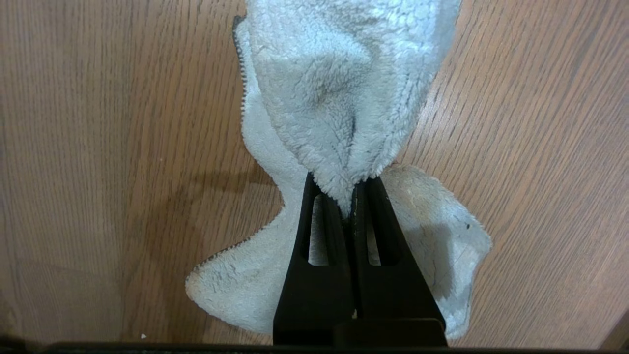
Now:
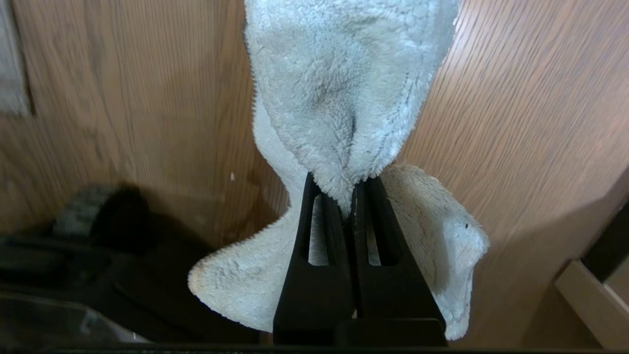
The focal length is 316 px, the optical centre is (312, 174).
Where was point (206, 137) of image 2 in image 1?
[112, 294]
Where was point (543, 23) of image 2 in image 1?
[496, 200]
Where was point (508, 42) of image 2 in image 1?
hidden
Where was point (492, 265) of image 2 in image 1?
out of view
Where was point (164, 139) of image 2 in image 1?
[61, 293]
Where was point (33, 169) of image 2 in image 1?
out of view
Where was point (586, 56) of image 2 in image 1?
[544, 236]
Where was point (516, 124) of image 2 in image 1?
[473, 295]
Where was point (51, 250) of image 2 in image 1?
out of view
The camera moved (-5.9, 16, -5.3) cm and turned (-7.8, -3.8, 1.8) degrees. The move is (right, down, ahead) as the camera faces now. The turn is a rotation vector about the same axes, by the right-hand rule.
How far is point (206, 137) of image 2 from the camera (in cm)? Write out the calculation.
Match in image 1: (112, 294)
Lens distortion: small
Corrected for the turn = (112, 294) rotated by (7.8, 3.8, -1.8) degrees = (150, 249)
Shift in y = 249 - 137 = 112 px
Pixels from centre = 249 - 174 = 75 px
Depth = (focal length * move down - pixels from centre * move ahead) / shift = (316 * 16 - 75 * (-5.3)) / 112 = (5056 - (-397.5)) / 112 = 5453.5 / 112 = 48.7 cm
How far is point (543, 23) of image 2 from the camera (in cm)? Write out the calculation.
Match in image 1: (496, 200)
Lens distortion: small
Corrected for the turn = (496, 200) rotated by (7.8, 3.8, -1.8) degrees = (525, 151)
Shift in y = 151 - 23 = 128 px
Pixels from centre = 151 - 174 = -23 px
Depth = (focal length * move down - pixels from centre * move ahead) / shift = (316 * 16 - (-23) * (-5.3)) / 128 = (5056 - 121.9) / 128 = 4934.1 / 128 = 38.5 cm
